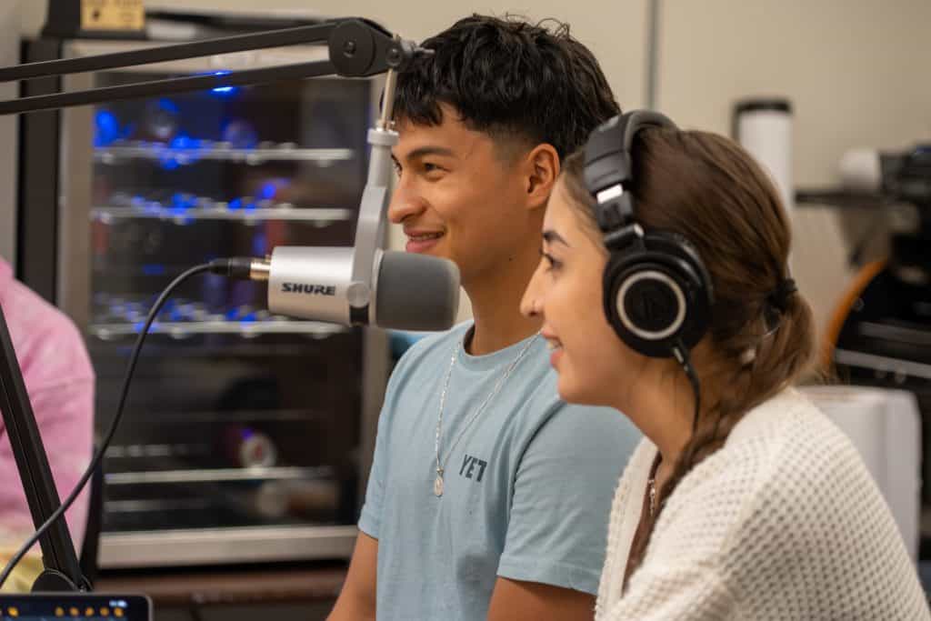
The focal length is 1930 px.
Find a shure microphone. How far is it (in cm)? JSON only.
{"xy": [361, 263], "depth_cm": 139.4}
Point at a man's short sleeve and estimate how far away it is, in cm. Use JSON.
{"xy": [381, 452], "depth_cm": 194.2}
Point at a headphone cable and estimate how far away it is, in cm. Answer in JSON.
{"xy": [692, 377], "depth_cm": 149.3}
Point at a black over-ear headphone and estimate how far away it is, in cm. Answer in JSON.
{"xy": [641, 256], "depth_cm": 146.1}
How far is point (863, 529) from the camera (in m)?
1.423
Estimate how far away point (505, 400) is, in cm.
176.3
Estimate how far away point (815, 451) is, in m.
1.421
